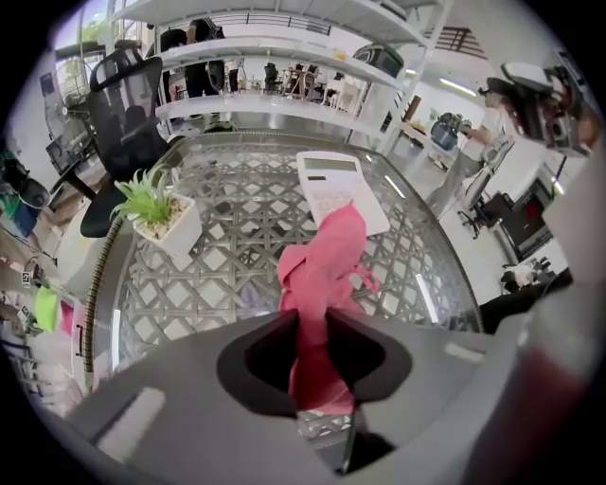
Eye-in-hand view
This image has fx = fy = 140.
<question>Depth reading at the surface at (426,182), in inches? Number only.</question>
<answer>83.3</answer>
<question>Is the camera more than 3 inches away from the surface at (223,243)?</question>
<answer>Yes.</answer>
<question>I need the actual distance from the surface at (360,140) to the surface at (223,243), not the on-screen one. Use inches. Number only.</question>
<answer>68.8</answer>
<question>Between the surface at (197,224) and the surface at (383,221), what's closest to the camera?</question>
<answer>surface at (197,224)</answer>
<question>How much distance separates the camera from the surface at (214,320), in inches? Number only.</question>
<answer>4.4</answer>
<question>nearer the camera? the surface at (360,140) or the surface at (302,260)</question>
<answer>surface at (302,260)</answer>
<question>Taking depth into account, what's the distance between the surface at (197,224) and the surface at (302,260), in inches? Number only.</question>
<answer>4.6</answer>
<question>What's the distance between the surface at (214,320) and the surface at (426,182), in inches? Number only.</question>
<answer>131.7</answer>
